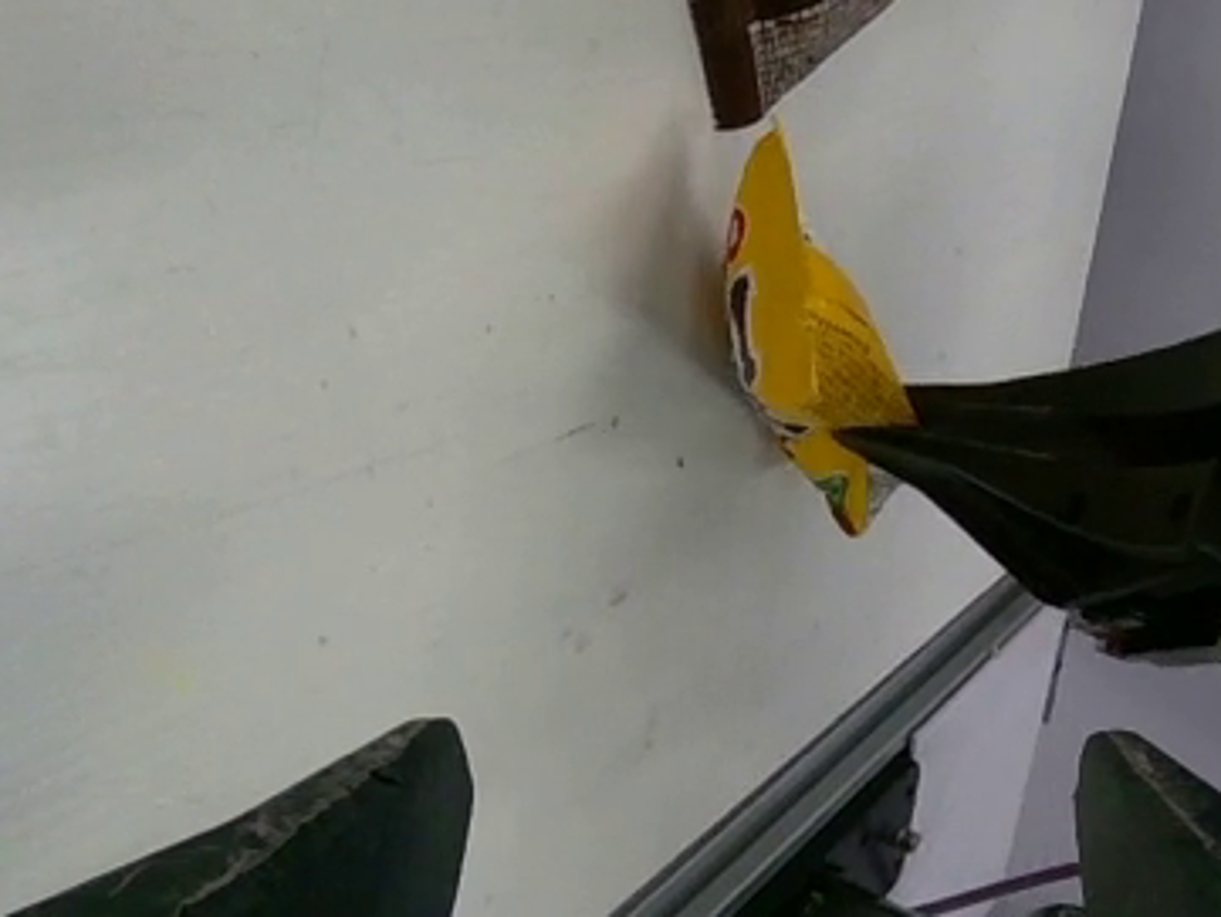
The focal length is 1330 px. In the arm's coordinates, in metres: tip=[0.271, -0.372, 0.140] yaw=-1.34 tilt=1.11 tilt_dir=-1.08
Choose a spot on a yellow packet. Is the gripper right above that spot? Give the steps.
Yellow packet: pixel (813, 356)
Going straight down, the gripper lands at: (67, 494)
Gap right in the picture: about 0.152 m
Gap up in the picture: about -0.036 m (measured in the arm's xy plane; from this camera angle, the point appears above the landing spot)
Picture right, in the arm's axes = (cos(yaw), sin(yaw)) = (cos(-1.34), sin(-1.34)) = (0.229, -0.973)
Picture up, in the arm's axes = (-sin(yaw), cos(yaw)) = (0.973, 0.229)
Move = gap right * picture right + gap up * picture up = 0.152 * (0.229, -0.973) + (-0.036) * (0.973, 0.229) = (0.000, -0.156) m
Goal = tip + move = (0.271, -0.372) + (0.000, -0.156) = (0.271, -0.528) m
Distance to move = sqrt(0.000^2 + (-0.156)^2) = 0.156 m
Lined up (within 0.02 m)? 0.156 >= 0.02, so no
